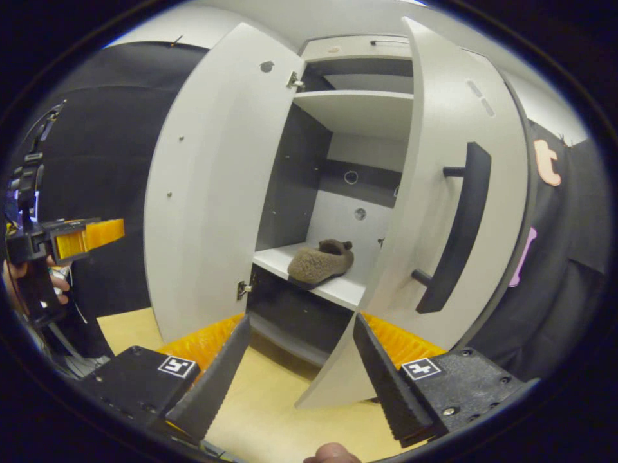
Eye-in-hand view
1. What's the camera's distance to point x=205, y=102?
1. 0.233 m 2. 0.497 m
1
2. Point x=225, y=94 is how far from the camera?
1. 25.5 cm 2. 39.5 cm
1
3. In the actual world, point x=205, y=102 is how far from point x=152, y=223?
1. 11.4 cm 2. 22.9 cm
2
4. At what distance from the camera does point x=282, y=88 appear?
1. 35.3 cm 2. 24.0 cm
1
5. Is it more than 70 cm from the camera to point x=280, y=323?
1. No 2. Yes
1
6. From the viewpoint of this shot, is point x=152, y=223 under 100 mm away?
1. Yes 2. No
2
